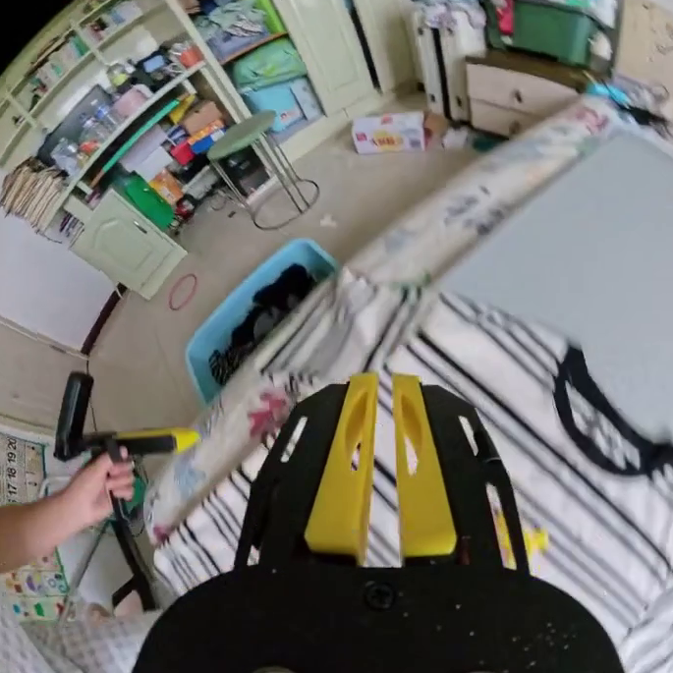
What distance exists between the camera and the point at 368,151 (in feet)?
4.25

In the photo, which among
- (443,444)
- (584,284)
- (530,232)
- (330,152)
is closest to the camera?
(443,444)

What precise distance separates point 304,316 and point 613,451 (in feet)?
1.41

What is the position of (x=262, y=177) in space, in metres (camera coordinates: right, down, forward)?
(-0.442, -0.915, 1.467)

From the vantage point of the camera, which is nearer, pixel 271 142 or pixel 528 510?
pixel 528 510

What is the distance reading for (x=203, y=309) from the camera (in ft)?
4.09

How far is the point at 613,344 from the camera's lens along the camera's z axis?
0.21 m

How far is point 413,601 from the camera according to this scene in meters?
0.03

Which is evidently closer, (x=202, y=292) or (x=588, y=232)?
(x=588, y=232)

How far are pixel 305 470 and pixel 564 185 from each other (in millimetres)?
557

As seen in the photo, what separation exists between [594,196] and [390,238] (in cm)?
36.6

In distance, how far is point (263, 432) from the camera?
33.4 cm

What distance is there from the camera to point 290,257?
31.29 inches

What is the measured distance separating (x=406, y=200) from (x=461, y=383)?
0.99 m

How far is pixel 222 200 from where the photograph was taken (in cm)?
168.6

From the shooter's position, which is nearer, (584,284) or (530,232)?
(584,284)

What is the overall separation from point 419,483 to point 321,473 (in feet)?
0.09

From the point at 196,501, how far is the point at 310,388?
0.25 metres

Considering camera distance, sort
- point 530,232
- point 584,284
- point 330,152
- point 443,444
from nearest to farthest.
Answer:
point 443,444, point 584,284, point 530,232, point 330,152

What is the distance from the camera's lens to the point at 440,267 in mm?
356

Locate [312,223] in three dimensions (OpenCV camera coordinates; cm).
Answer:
(-11.2, -49.5, 118.7)

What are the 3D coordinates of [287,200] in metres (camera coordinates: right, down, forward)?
(-0.266, -0.697, 1.361)

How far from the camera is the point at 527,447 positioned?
0.695 ft
